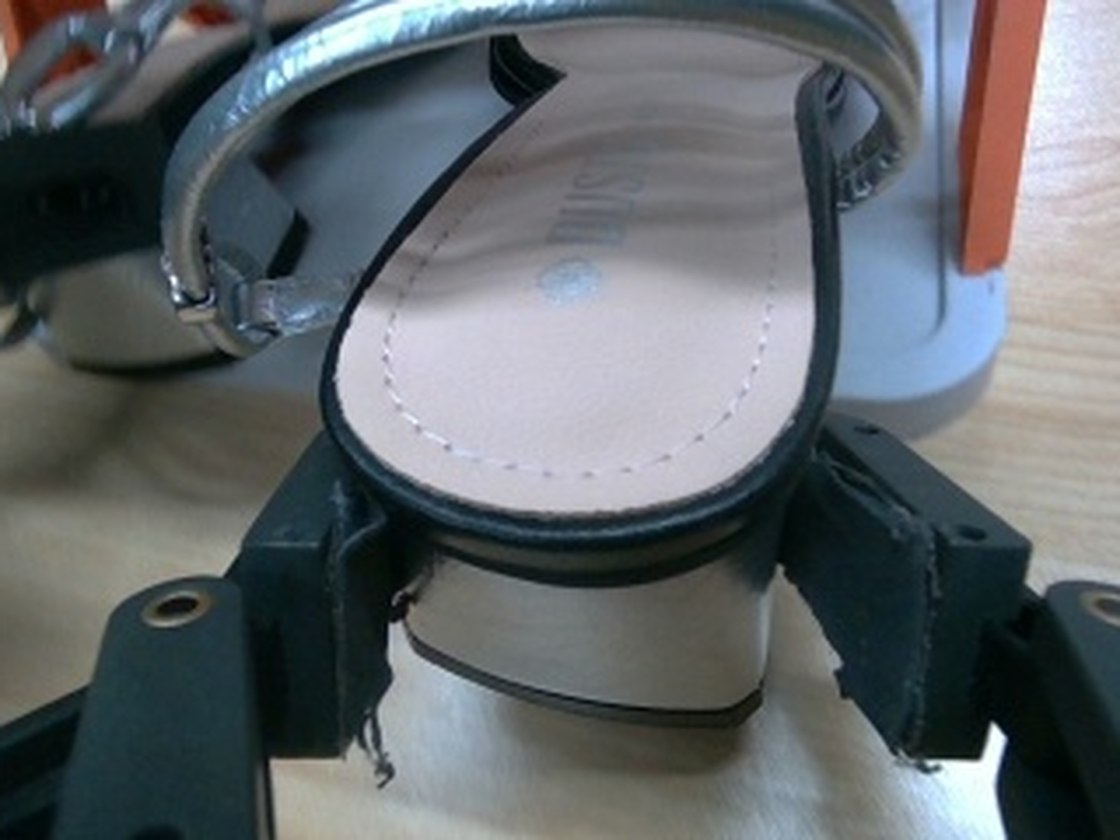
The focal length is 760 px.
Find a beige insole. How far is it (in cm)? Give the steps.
Location: (579, 330)
Opposite edges: (379, 273), (810, 273)
Span in the image = 810 - 379 = 431 px
Actual span ≈ 5.0 cm
Depth = focal length × actual span / span in the image = 760 × 5.0 / 431 = 8.8 cm
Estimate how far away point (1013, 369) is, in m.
0.135
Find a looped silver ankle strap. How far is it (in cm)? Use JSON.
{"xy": [393, 40], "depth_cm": 7.6}
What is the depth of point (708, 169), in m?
0.095
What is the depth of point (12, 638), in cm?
15.8
